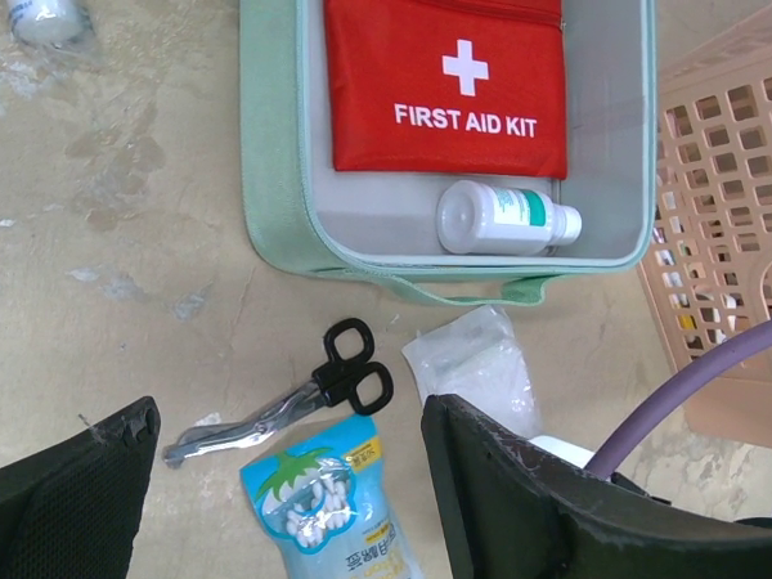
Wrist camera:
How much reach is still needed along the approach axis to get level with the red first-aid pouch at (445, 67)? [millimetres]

272 mm

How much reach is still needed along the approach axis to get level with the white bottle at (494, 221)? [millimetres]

185 mm

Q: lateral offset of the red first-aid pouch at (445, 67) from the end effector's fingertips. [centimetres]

8.1 cm right

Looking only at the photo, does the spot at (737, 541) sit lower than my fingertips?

yep

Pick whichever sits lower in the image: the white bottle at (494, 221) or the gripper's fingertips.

the gripper's fingertips

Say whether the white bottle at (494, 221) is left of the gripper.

nope

